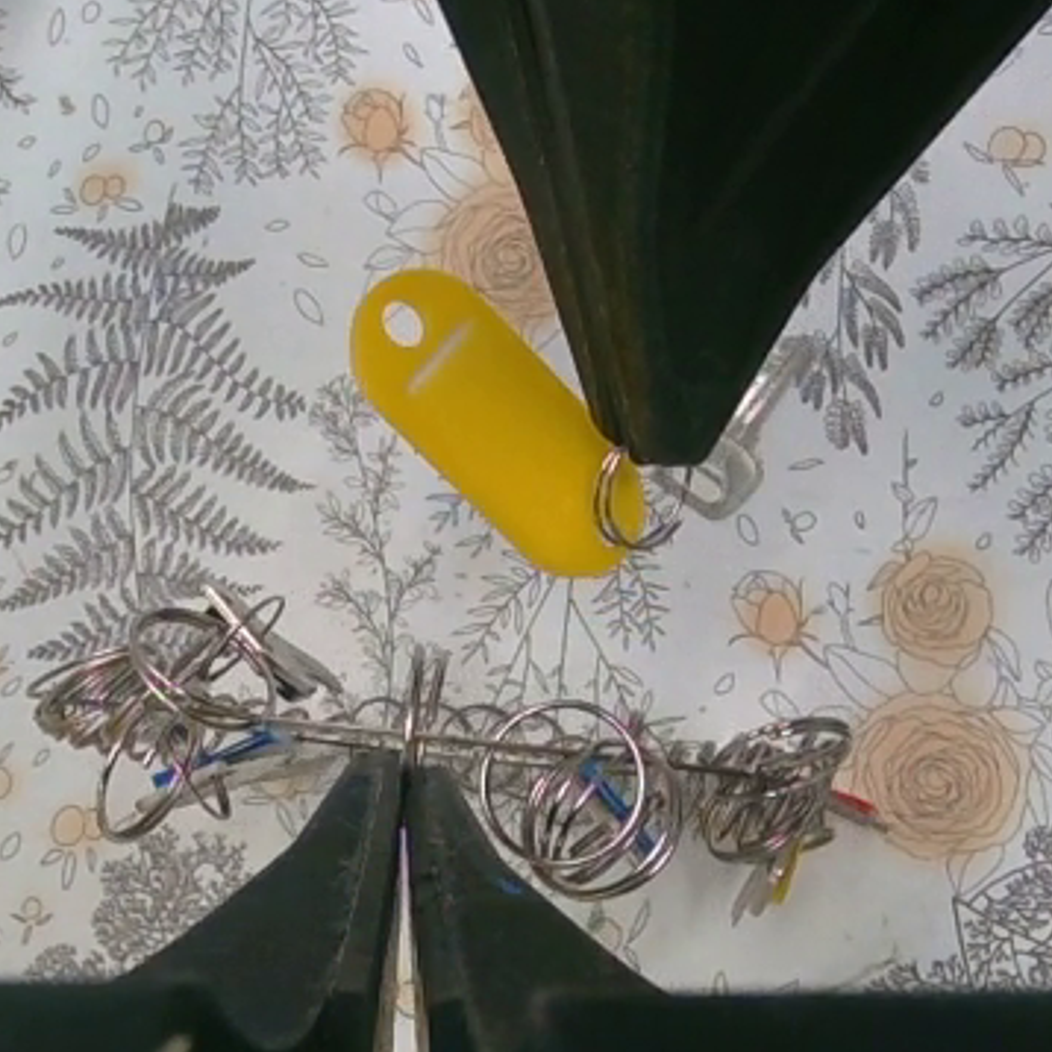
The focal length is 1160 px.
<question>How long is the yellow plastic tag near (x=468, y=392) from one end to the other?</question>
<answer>It's 1.6 inches long.</answer>
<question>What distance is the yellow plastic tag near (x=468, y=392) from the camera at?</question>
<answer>It's 5.9 inches away.</answer>
